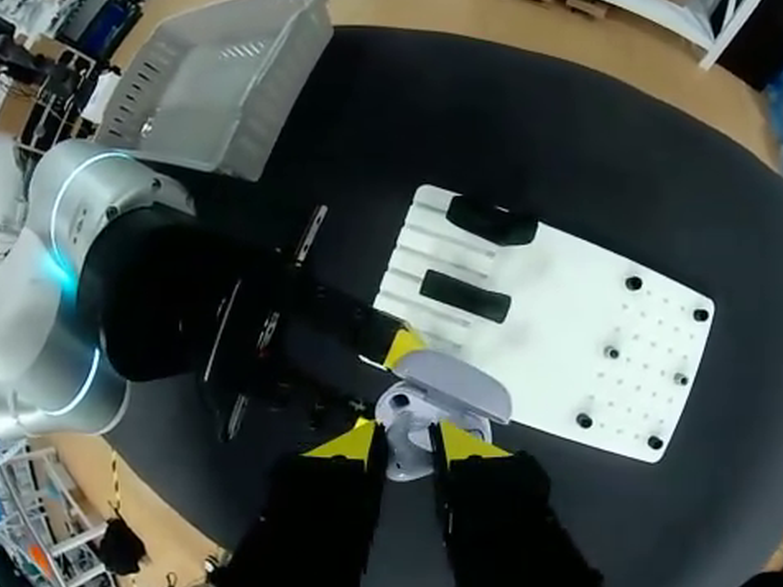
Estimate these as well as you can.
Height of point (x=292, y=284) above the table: 0.14 metres
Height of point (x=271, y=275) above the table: 0.14 metres
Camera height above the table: 0.28 metres
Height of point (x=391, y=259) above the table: 0.00 metres
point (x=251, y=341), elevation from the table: 0.14 metres
